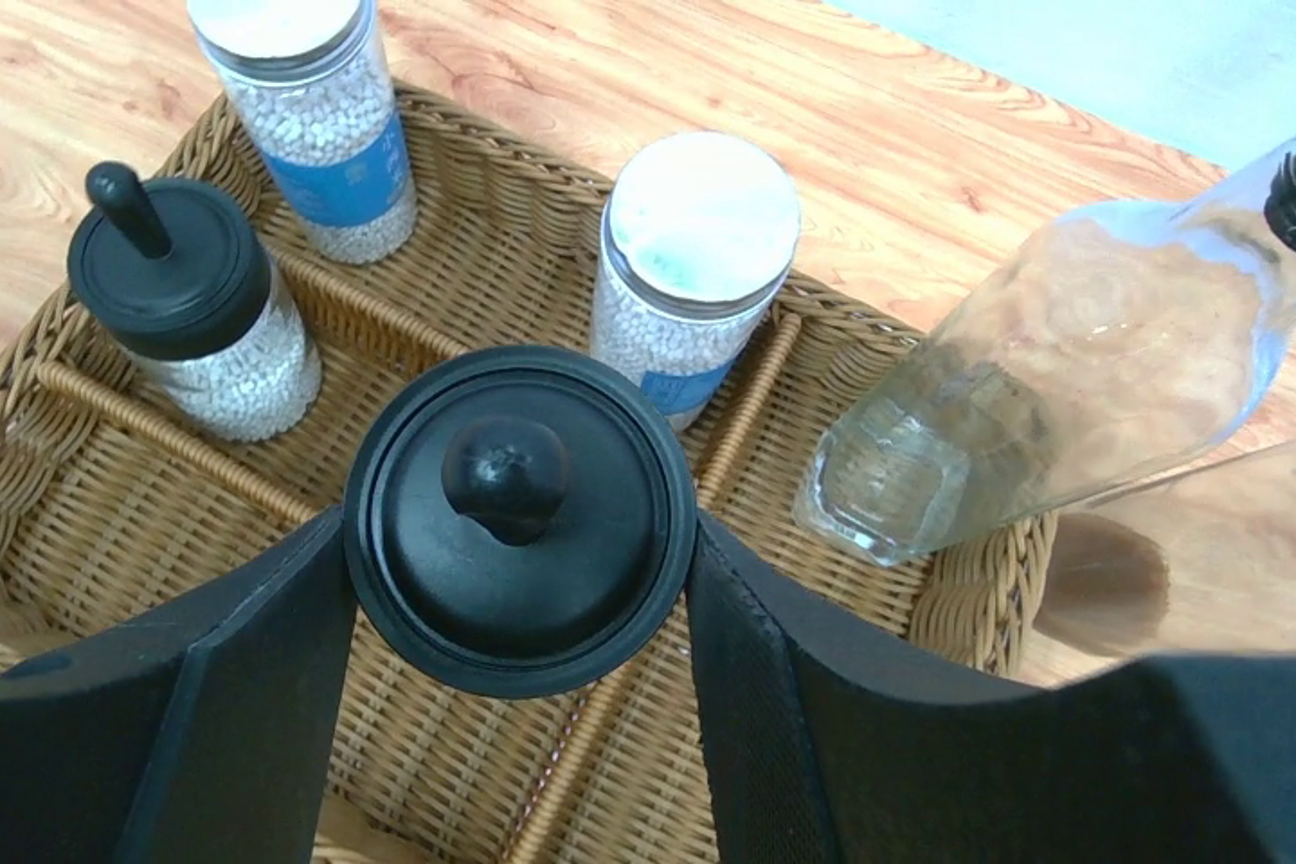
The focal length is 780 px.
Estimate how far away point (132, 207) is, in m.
0.233
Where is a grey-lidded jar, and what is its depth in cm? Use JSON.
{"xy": [294, 53], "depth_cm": 24.0}
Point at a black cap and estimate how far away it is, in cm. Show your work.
Location: (166, 252)
Endpoints: (148, 357), (191, 180)
Size in pixels = sqrt((191 - 148)^2 + (357 - 180)^2) = 182 px
True size: about 6.4 cm
Depth = focal length * true size / size in pixels = 780 * 6.4 / 182 = 27.4 cm
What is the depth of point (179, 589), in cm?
33.7
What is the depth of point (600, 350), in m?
0.293
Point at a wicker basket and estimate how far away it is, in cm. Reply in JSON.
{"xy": [71, 508], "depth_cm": 34.3}
